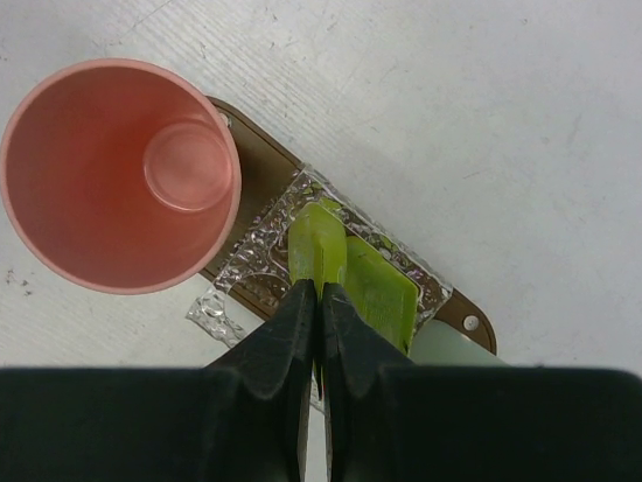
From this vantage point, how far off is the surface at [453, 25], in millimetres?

The surface at [453, 25] sits about 315 mm away.

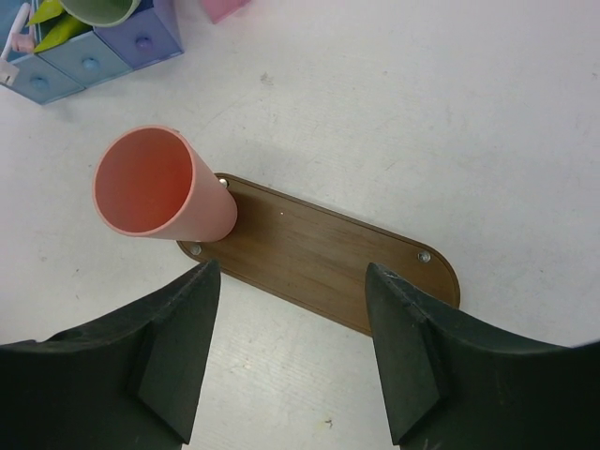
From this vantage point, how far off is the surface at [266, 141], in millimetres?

The surface at [266, 141] sits about 433 mm away.

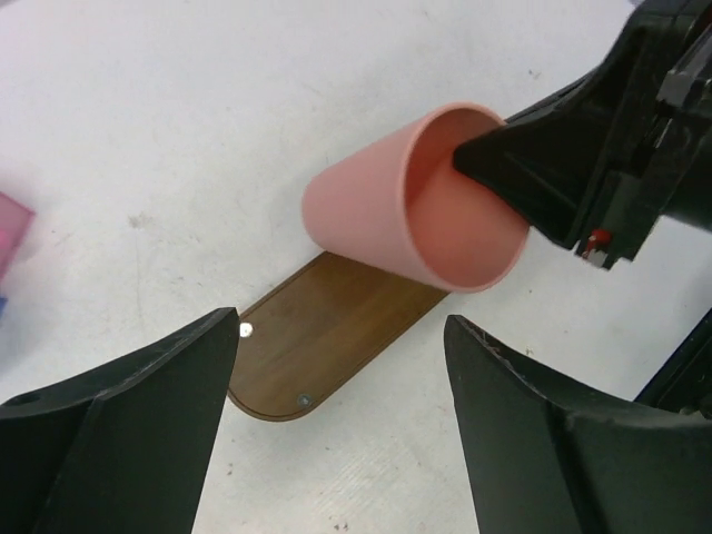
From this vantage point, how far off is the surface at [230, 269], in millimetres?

The surface at [230, 269] sits about 402 mm away.

